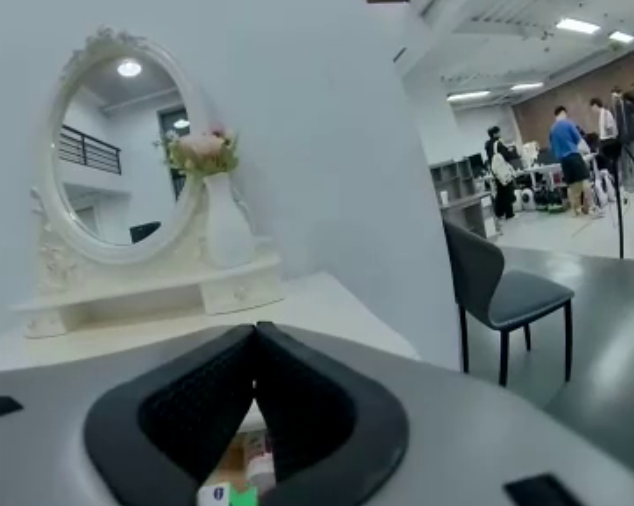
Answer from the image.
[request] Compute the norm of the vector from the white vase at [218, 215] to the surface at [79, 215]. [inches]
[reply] 17.8 inches
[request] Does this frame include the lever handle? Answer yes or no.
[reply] no
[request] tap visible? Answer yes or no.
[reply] no
